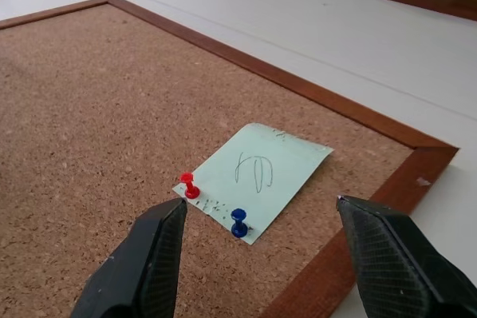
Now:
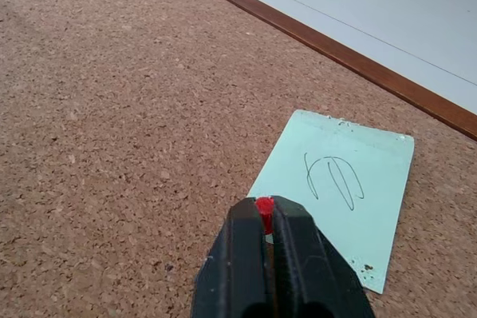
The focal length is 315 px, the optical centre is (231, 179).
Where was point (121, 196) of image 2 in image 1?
[98, 185]
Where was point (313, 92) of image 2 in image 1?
[242, 102]
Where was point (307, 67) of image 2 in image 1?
[240, 84]
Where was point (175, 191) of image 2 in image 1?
[135, 178]
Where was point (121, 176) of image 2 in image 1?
[98, 172]
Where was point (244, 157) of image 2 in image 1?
[185, 152]
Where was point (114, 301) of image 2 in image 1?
[94, 244]
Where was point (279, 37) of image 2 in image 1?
[221, 64]
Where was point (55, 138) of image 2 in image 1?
[52, 153]
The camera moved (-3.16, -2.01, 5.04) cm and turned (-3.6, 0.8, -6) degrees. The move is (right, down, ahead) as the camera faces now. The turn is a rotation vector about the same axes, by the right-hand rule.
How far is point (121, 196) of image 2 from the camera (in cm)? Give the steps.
In image 1: (98, 185)
Lens distortion: small
With the camera's turn undone = (98, 185) rotated by (3.6, -0.8, 6) degrees = (94, 151)
Parallax in y = 151 - 196 = -45 px
Pixels from centre = 151 - 179 = -28 px
Depth = (focal length * move down - pixels from centre * move ahead) / parallax = (315 * (-2.01) - (-28) * 5.04) / (-45) = (-633.15 - (-141.12)) / (-45) = -492.03 / (-45) = 10.9 cm
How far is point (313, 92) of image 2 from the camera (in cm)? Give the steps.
In image 1: (242, 102)
Lens distortion: small
With the camera's turn undone = (242, 102) rotated by (3.6, -0.8, 6) degrees = (247, 82)
Parallax in x = 247 - 313 = -66 px
Pixels from centre = 247 - 231 = 16 px
Depth = (focal length * move right - pixels from centre * move ahead) / parallax = (315 * (-3.16) - 16 * 5.04) / (-66) = (-995.4 - 80.64) / (-66) = -1076.04 / (-66) = 16.3 cm
